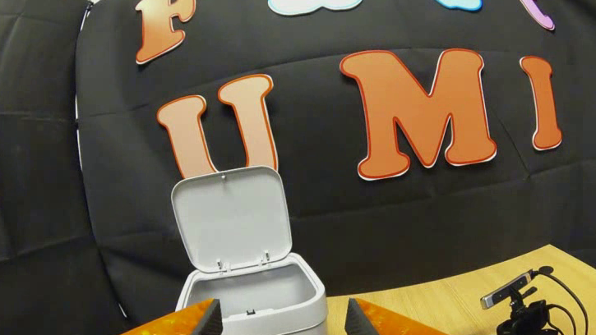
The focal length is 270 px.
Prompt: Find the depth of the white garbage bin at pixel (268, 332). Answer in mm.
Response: 275mm

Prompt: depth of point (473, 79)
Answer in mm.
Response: 506mm

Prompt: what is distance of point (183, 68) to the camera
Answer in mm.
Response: 615mm

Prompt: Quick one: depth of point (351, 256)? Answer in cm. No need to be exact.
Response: 62cm

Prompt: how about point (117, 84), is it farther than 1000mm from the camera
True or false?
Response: false

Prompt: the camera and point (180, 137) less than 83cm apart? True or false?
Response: true

